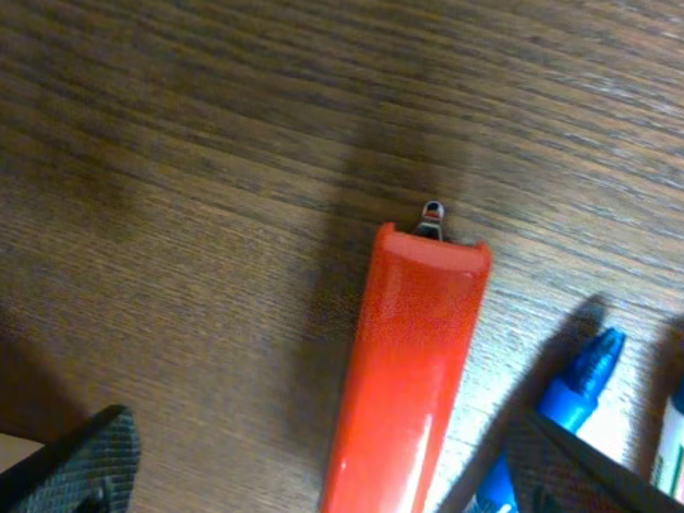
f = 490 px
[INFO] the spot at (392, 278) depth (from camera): 3.6 inches
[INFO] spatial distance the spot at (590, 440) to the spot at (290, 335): 3.3 inches
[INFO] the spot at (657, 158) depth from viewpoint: 4.2 inches
